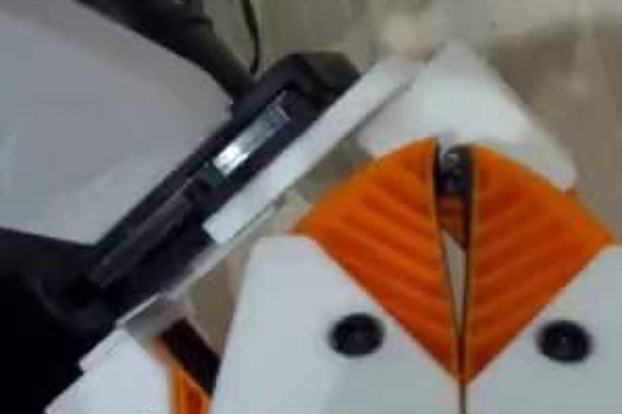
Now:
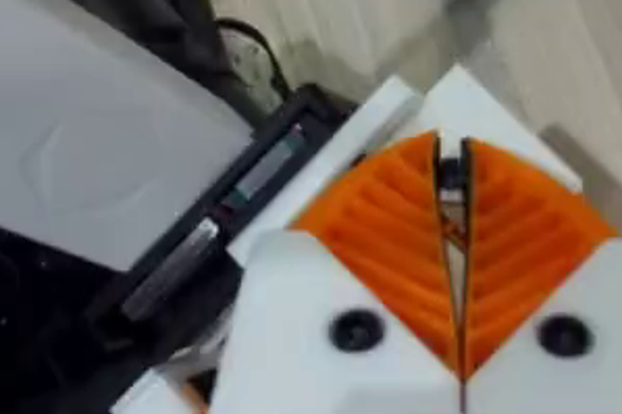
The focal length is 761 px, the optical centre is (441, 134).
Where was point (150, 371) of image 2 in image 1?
[120, 329]
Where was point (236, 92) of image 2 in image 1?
[208, 43]
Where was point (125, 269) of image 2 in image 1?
[92, 242]
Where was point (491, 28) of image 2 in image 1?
out of view
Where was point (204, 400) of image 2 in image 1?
[171, 354]
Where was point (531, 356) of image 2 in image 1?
on the gripper
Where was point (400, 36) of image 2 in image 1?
out of view
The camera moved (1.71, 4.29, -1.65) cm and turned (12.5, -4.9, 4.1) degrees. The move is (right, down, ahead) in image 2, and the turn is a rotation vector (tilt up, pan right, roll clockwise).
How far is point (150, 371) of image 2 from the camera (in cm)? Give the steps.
Match in image 1: (120, 329)
Lens distortion: small
Corrected for the turn = (120, 329) rotated by (-12.5, 4.9, -4.1) degrees = (192, 532)
Parallax in y = 532 - 371 = 161 px
Pixels from centre = 532 - 134 = 398 px
Depth = (focal length * move down - pixels from centre * move ahead) / parallax = (761 * 4.29 - 398 * (-1.65)) / 161 = (3264.69 - (-656.7)) / 161 = 3921.39 / 161 = 24.4 cm
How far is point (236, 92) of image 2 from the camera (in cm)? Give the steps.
Match in image 1: (208, 43)
Lens distortion: small
Corrected for the turn = (208, 43) rotated by (-12.5, 4.9, -4.1) degrees = (278, 224)
Parallax in y = 224 - 92 = 132 px
Pixels from centre = 224 - 134 = 90 px
Depth = (focal length * move down - pixels from centre * move ahead) / parallax = (761 * 4.29 - 90 * (-1.65)) / 132 = (3264.69 - (-148.5)) / 132 = 3413.19 / 132 = 25.9 cm
